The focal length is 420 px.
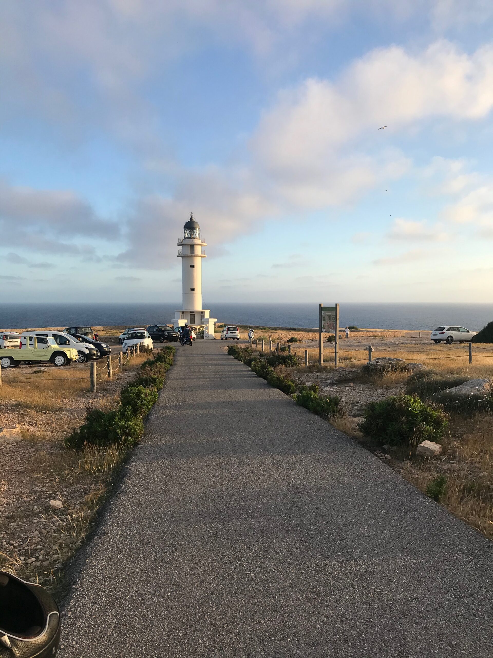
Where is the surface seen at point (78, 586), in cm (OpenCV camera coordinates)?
(-126, 194, 318)

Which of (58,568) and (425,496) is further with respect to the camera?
(425,496)

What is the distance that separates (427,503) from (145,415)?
20.4 ft

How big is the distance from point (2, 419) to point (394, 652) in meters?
9.12

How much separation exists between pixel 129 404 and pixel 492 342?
32.5 meters

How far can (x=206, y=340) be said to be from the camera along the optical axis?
40562 millimetres

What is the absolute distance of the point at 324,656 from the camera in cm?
249

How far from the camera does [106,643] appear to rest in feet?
8.57

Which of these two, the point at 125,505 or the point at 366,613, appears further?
the point at 125,505

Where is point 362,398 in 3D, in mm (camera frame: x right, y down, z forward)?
(3120, 1862, 11398)

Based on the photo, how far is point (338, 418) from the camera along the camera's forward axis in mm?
8484

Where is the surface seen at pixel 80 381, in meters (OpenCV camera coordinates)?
(-5.82, 1.85, 14.83)

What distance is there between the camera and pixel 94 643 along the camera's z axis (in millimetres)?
2609

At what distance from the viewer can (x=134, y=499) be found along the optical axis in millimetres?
4797

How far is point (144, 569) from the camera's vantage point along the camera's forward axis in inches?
133

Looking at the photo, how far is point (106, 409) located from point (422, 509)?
817 centimetres

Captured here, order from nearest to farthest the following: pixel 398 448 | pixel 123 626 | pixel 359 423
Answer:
1. pixel 123 626
2. pixel 398 448
3. pixel 359 423

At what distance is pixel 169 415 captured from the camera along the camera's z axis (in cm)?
916

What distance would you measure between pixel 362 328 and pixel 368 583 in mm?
69349

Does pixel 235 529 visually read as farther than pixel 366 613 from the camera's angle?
Yes

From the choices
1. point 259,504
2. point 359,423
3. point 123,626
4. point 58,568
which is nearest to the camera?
point 123,626

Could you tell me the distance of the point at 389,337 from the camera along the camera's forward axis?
4466cm

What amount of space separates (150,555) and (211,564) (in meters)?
0.56
